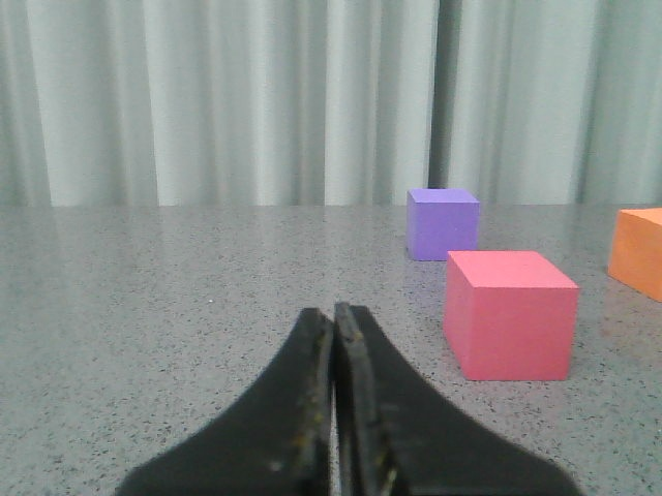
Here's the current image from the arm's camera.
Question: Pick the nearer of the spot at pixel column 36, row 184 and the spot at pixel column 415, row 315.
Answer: The spot at pixel column 415, row 315.

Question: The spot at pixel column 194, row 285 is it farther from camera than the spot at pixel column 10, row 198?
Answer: No.

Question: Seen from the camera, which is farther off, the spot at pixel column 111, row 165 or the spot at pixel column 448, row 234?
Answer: The spot at pixel column 111, row 165.

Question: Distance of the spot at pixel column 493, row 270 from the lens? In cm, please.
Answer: 30.9 cm.

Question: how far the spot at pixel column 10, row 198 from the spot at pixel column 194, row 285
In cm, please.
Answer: 44.7 cm.

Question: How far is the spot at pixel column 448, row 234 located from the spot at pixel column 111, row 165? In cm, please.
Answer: 49.2 cm.

